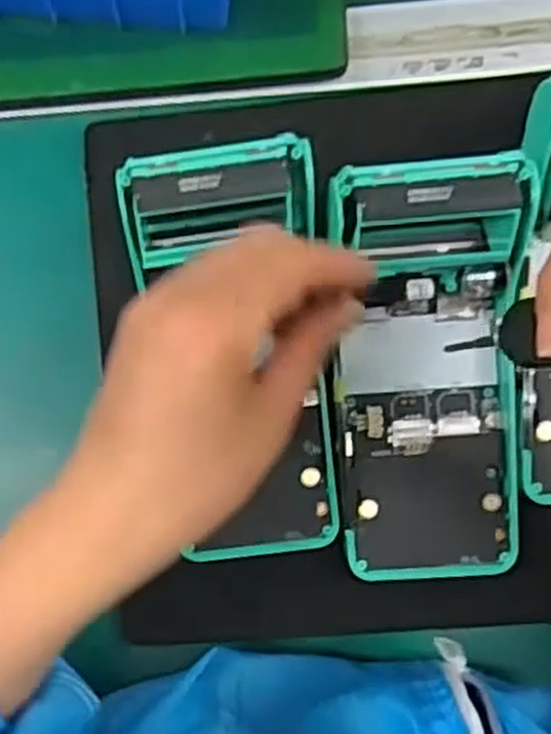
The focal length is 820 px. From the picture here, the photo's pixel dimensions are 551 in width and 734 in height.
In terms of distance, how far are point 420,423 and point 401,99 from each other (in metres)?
0.151

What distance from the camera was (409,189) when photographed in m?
0.333

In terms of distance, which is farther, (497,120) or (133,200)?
(497,120)

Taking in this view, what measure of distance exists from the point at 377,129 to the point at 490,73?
0.063m

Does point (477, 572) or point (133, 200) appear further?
point (477, 572)

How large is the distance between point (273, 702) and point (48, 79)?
301 millimetres

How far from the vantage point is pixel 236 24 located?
15.90 inches

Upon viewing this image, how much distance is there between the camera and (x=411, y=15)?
418 millimetres

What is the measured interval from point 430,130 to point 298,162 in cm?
8.7

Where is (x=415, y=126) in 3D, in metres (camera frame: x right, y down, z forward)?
(0.060, -0.105, 0.399)

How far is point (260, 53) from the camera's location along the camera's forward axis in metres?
0.407

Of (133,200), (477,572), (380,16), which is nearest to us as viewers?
(133,200)

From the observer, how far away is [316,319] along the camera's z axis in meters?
0.302

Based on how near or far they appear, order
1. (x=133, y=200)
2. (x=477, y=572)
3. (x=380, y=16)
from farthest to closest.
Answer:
(x=380, y=16), (x=477, y=572), (x=133, y=200)

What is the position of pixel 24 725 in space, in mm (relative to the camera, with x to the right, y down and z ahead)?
(-93, 133, 282)

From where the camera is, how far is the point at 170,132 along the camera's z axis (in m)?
0.405

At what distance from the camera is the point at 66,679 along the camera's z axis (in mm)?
314

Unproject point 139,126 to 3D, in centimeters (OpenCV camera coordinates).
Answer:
(-6.7, -11.2, 40.2)

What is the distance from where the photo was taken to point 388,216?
332mm

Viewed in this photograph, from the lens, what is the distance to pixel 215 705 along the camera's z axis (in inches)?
12.02

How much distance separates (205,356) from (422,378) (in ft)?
0.502

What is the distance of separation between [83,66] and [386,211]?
0.556ft
